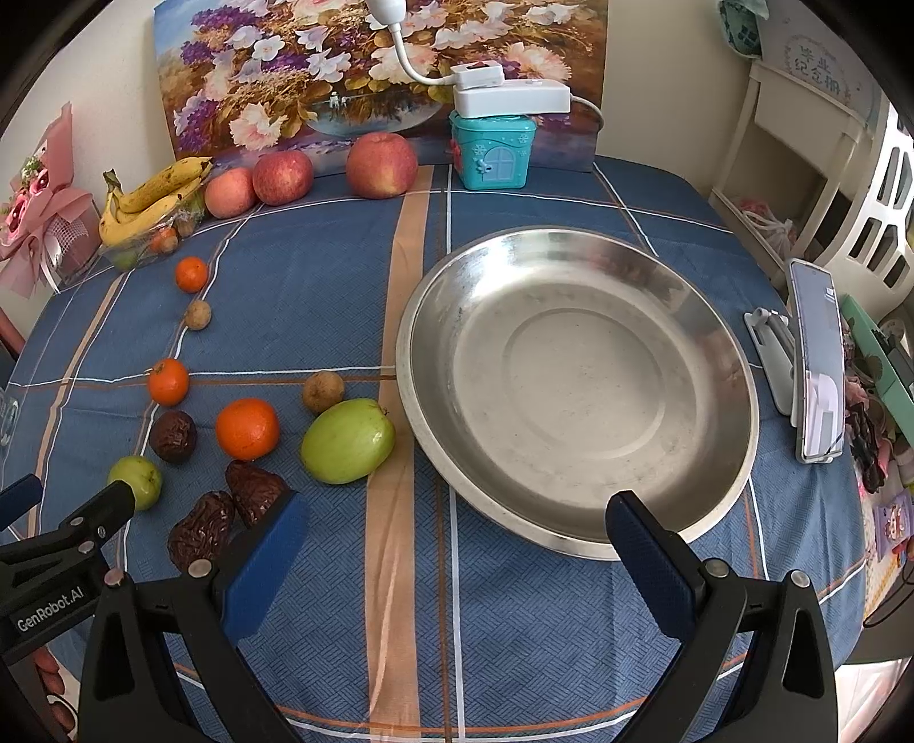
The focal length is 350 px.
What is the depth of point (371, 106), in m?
0.304
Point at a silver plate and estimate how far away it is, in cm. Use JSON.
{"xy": [563, 372], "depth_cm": 21.5}
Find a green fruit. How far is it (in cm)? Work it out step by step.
Location: (350, 437)
Edge pixels: (324, 411), (368, 474)
Apparent size = √((368 - 324)² + (474 - 411)²) = 77 px
Physical size ≈ 3.9 cm
Distance = focal length × physical size / apparent size = 350 × 3.9 / 77 = 17.7 cm
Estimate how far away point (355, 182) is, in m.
0.301
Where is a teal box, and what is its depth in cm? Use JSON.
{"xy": [490, 148], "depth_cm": 28.7}
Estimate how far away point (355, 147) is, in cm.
28.2
